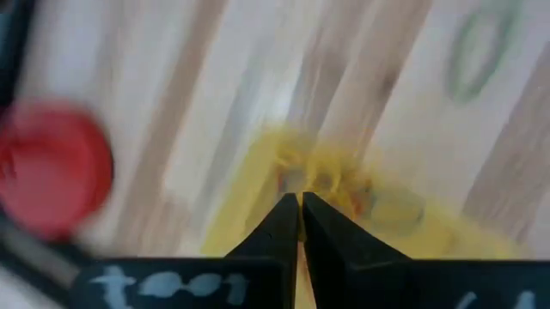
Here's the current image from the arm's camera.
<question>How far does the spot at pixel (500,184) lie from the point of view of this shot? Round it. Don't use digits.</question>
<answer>nine inches</answer>
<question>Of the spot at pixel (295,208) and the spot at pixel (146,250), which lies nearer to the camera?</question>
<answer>the spot at pixel (295,208)</answer>
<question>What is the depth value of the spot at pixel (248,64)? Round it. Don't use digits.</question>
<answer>ten inches</answer>
